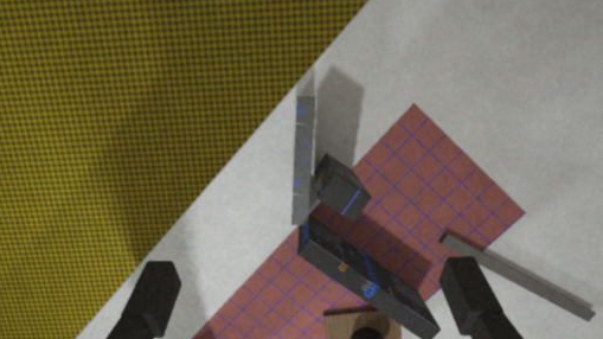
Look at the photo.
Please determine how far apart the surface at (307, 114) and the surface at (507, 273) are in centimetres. 38
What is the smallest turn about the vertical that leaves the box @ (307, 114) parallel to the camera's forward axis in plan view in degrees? 1
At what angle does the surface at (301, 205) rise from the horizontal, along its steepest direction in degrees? 0
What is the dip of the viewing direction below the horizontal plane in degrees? 79
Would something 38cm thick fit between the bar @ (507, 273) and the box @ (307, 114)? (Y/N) N
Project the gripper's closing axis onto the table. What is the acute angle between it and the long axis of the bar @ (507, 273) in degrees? 29
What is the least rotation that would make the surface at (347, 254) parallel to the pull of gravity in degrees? 0
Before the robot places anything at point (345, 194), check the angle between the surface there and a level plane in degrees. 0
